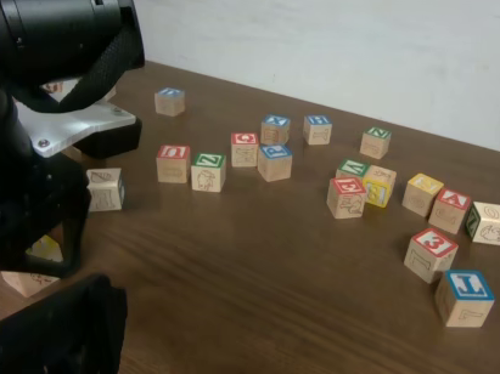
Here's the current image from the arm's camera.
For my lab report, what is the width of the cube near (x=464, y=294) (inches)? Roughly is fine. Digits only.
2
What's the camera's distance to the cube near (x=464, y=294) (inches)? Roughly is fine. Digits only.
11
